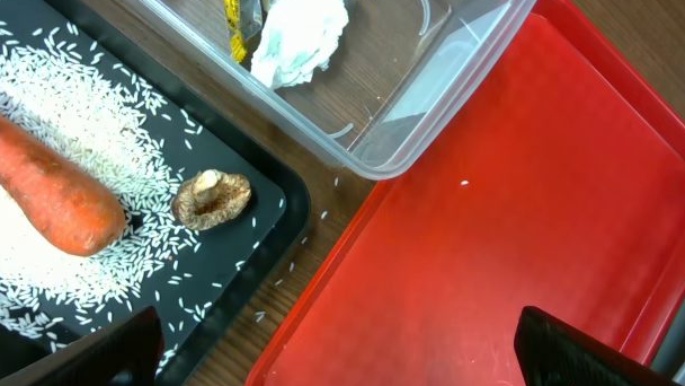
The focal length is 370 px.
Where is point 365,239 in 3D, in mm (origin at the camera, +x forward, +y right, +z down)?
(267, 17, 34)

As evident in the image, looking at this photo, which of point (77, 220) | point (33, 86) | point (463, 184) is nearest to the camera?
point (77, 220)

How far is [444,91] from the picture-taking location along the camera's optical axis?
0.184m

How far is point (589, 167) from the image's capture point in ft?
1.045

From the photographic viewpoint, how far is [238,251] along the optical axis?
0.804 ft

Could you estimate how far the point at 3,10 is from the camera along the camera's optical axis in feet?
0.691

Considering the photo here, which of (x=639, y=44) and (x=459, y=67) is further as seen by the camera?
(x=639, y=44)

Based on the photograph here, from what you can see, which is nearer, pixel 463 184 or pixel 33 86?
pixel 33 86

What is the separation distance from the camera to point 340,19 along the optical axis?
0.763 ft

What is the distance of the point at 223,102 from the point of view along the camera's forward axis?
243 millimetres

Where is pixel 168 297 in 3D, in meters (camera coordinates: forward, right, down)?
(0.234, -0.113, 0.067)

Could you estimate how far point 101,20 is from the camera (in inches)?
8.39

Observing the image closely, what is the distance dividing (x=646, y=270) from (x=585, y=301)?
0.074m

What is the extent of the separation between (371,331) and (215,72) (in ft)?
0.692

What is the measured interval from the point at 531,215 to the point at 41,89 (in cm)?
35.7

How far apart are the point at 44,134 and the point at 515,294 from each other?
353mm

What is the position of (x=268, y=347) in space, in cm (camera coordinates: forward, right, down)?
(24.4, -5.0, 10.3)

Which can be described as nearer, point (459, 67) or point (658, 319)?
point (459, 67)

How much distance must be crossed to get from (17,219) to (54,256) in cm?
3.0

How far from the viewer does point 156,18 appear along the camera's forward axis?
226mm

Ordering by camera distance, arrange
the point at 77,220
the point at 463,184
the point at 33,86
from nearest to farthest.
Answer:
the point at 77,220, the point at 33,86, the point at 463,184

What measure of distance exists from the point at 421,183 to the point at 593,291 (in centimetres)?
19.4

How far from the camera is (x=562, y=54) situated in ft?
1.017
